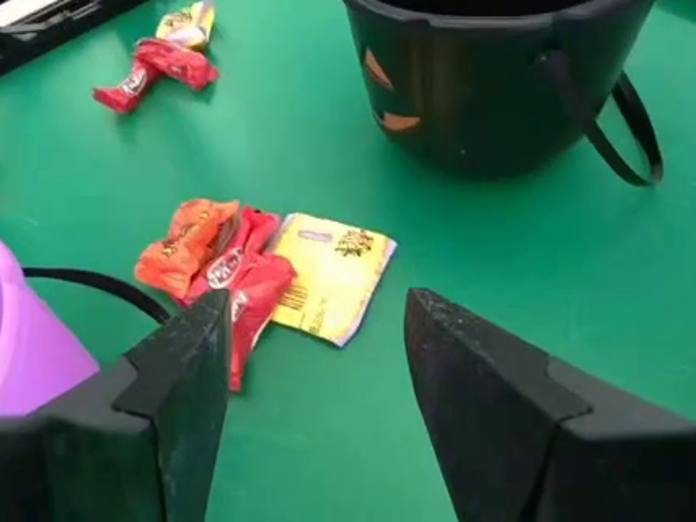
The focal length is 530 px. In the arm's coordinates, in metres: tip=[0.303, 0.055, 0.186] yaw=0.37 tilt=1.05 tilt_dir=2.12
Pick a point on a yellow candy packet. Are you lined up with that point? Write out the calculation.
Yellow candy packet: pixel (339, 253)
Spot straight below the gripper: (407, 498)
Offset right in the picture ≈ -0.020 m
Offset up in the picture ≈ 0.140 m
Picture right, in the arm's axes = (cos(yaw), sin(yaw)) = (cos(0.37), sin(0.37)) = (0.932, 0.362)
Picture up, in the arm's axes = (-sin(yaw), cos(yaw)) = (-0.362, 0.932)
Move = offset right × picture right + offset up × picture up = -0.020 × (0.932, 0.362) + 0.140 × (-0.362, 0.932) = (-0.069, 0.123) m
Goal = tip + move = (0.303, 0.055) + (-0.069, 0.123) = (0.234, 0.178) m
Distance to move = √((-0.069)² + 0.123²) = 0.141 m
Lined up (within 0.02 m)? 0.141 ≥ 0.02, so no
